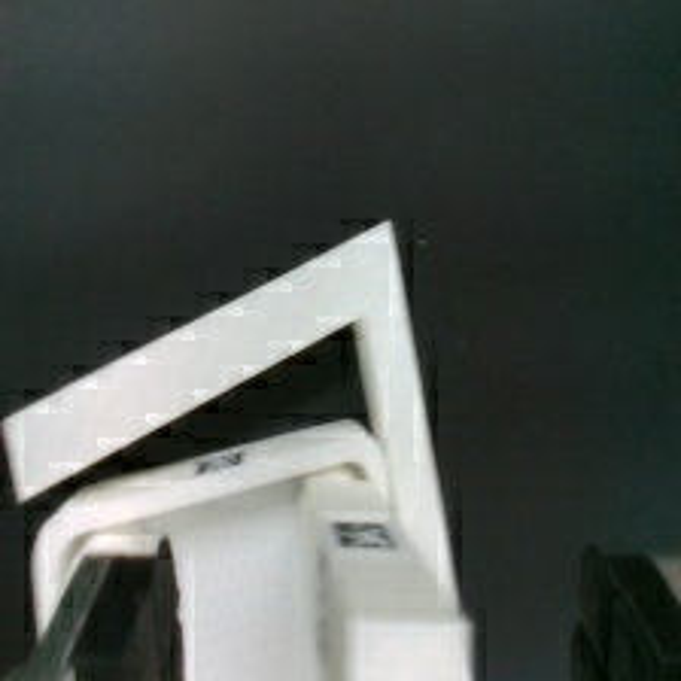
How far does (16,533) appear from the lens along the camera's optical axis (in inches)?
8.76

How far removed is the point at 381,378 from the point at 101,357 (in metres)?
0.132

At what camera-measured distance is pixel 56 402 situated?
0.200 meters

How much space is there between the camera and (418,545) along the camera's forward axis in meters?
0.224

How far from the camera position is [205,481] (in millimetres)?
220

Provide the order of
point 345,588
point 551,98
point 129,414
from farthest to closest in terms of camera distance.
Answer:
point 551,98, point 129,414, point 345,588

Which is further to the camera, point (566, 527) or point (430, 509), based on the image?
point (566, 527)

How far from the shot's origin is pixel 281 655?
24.2 centimetres

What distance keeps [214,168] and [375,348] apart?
0.094m

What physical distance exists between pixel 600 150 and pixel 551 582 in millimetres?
138

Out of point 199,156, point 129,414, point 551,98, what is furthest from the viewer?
point 551,98

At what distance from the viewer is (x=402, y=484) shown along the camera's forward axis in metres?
0.223

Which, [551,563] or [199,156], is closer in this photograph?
[199,156]

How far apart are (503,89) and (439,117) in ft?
0.123

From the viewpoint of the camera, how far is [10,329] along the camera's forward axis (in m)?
0.221

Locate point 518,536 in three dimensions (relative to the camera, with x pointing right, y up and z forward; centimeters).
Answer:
(9.5, -6.2, 26.4)

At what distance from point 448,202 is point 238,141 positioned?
0.110 m

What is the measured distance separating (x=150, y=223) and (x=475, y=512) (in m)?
0.187

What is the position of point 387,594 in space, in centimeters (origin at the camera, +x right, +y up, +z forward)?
(1.2, -4.1, 13.5)

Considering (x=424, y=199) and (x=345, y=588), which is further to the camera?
(x=424, y=199)

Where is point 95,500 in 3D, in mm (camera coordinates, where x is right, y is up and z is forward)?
(-108, -40, 208)

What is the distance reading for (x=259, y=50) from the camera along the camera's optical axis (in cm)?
23.9

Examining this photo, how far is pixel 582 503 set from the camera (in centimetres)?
27.0
